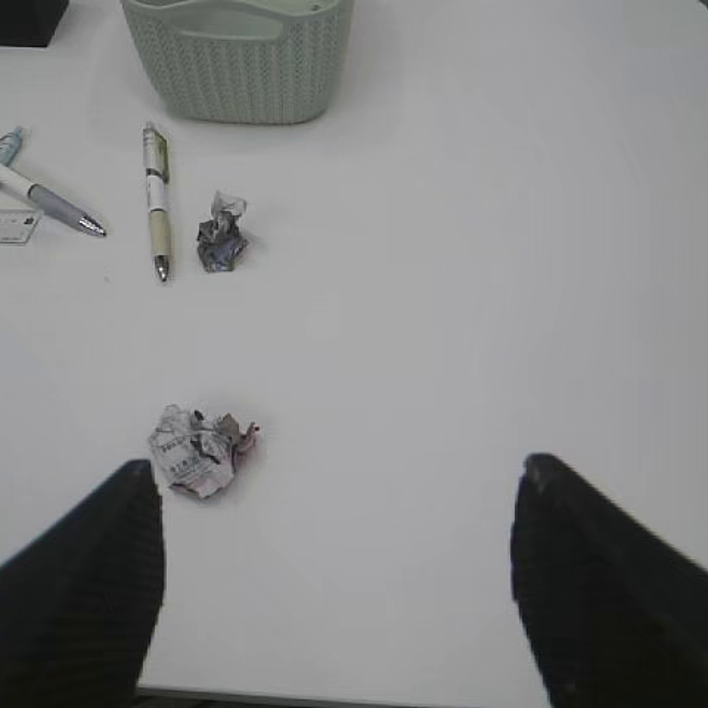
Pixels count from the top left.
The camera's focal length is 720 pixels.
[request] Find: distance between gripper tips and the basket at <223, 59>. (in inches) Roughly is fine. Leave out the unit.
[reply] 16
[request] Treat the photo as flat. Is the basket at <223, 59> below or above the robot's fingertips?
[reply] above
